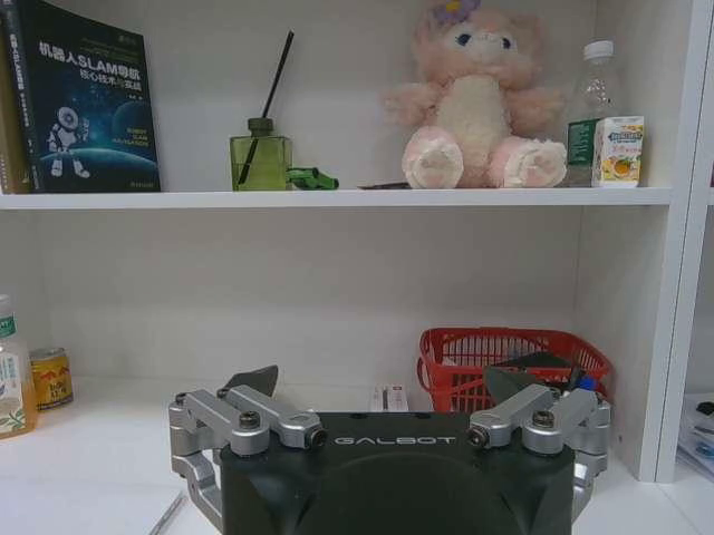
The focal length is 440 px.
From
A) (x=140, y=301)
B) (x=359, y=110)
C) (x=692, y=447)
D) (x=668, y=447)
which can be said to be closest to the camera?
(x=668, y=447)

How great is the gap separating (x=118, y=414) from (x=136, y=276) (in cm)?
24.4

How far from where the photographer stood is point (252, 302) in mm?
785

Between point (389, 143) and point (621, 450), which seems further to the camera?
point (389, 143)

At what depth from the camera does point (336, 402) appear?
73.1cm

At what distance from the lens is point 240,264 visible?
0.775 metres

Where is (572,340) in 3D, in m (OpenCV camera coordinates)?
(0.338, 0.107, 0.695)

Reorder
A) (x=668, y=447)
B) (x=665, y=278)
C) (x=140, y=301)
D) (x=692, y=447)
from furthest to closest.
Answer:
(x=140, y=301), (x=692, y=447), (x=668, y=447), (x=665, y=278)

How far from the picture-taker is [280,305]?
780 millimetres

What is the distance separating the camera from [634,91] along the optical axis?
0.535 metres

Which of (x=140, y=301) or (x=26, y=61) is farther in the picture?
(x=140, y=301)

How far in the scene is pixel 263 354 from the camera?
79.9 centimetres

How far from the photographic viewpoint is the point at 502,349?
29.12 inches

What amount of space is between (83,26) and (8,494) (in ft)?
2.053

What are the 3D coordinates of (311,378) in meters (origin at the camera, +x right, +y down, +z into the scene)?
(-0.087, 0.191, 0.796)

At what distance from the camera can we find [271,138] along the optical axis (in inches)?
27.06

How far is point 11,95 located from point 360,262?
538mm

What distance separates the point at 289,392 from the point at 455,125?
512 millimetres

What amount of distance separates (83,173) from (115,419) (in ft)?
1.239

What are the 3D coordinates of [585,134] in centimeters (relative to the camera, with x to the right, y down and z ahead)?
(28.3, -17.5, 54.8)

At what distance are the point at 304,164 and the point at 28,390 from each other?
1.718 ft

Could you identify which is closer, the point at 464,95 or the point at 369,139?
the point at 464,95

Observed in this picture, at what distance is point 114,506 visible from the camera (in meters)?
0.465
